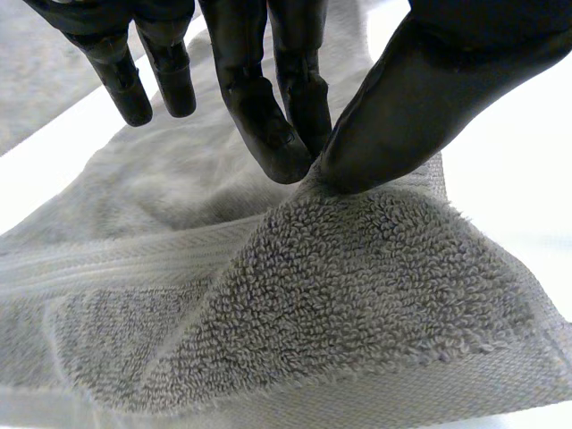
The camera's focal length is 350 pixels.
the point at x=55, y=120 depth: 67.4 cm
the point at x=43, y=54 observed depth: 65.2 cm
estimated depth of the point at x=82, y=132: 56.5 cm
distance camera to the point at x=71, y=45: 68.6 cm
